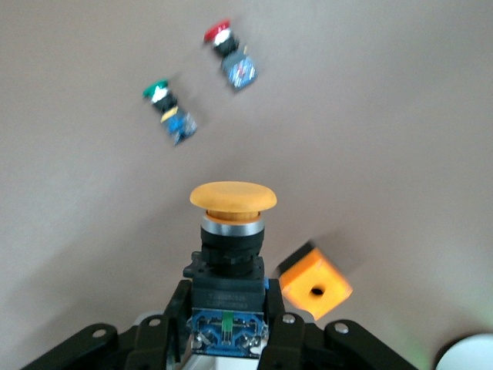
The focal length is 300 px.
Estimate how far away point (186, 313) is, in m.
0.14
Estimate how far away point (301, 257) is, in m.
0.47
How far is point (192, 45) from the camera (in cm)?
38.9
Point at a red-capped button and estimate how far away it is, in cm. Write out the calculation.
Position in the image: (223, 25)
Endpoints: (204, 39), (229, 20)
Size in pixels = √((229 - 204)² + (39 - 20)²) = 31 px
Physical size ≈ 3.8 cm
Distance from the camera = focal length · physical size / size in pixels = 300 · 3.8 / 31 = 36.8 cm
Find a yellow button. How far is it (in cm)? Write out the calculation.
Position in the image: (313, 285)
Endpoints: (295, 264), (332, 308)
Size in pixels = √((332 - 295)² + (308 - 264)²) = 57 px
Physical size ≈ 8.5 cm
Distance from the camera = focal length · physical size / size in pixels = 300 · 8.5 / 57 = 44.7 cm
